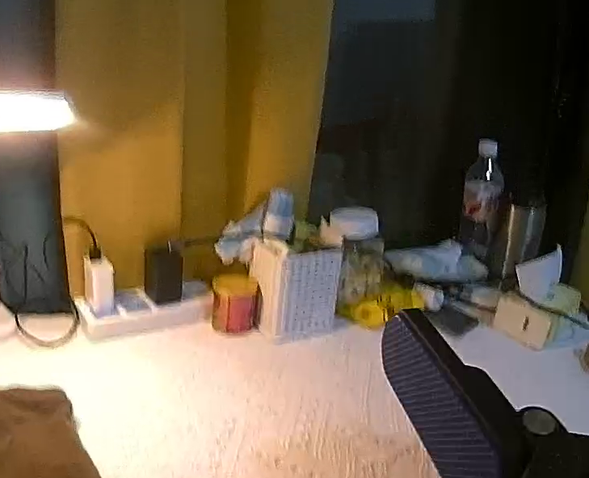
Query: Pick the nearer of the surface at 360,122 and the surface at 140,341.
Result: The surface at 140,341
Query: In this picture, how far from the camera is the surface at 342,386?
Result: 53.9 centimeters
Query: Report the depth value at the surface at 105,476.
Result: 36.7 centimeters
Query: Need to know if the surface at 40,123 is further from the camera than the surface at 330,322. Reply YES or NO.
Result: NO
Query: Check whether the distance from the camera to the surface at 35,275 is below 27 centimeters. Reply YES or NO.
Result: NO
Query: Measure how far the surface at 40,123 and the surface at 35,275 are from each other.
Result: 23.9 centimeters
